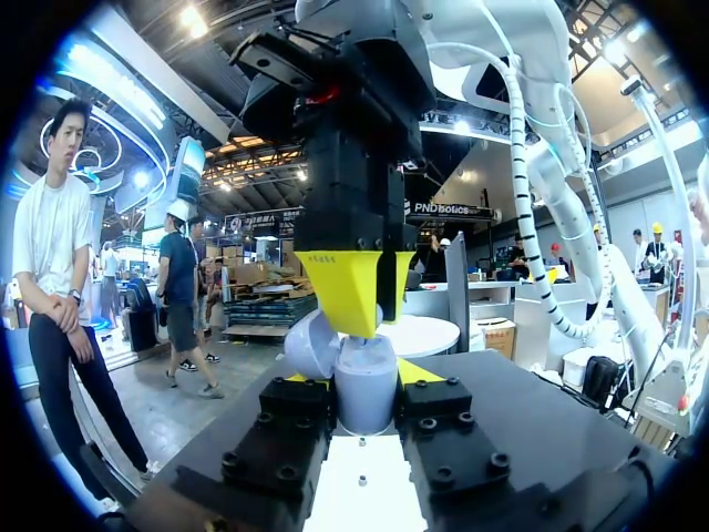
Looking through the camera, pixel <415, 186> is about 589.9 centimeters away.
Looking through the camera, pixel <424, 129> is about 298.0 centimeters away.
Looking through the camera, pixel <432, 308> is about 144.4 centimeters away.
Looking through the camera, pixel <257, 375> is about 179.6 centimeters away.
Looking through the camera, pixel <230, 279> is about 339.8 centimeters away.
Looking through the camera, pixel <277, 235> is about 550.1 centimeters away.
